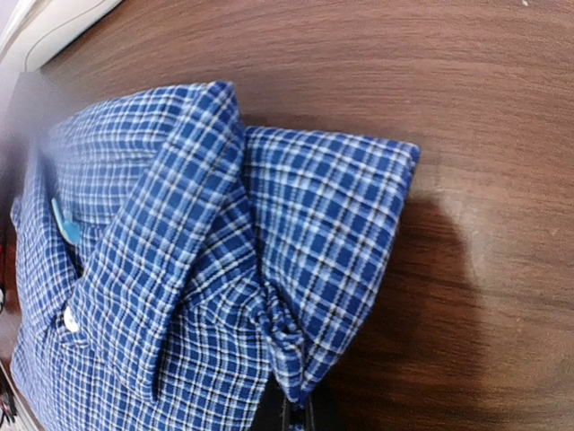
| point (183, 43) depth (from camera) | 149 millimetres |
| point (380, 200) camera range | 74 millimetres |
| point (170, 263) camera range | 82 millimetres |
